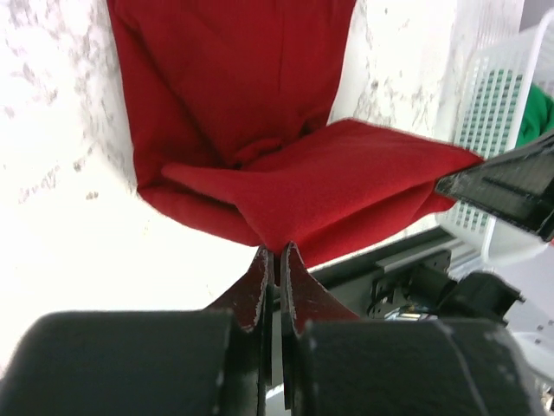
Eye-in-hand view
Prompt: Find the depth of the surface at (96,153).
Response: 27.0 centimeters.

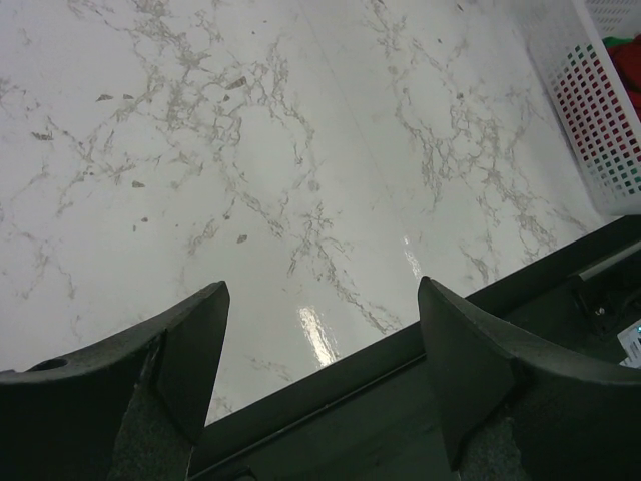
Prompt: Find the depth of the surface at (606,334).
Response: 46.0 centimeters.

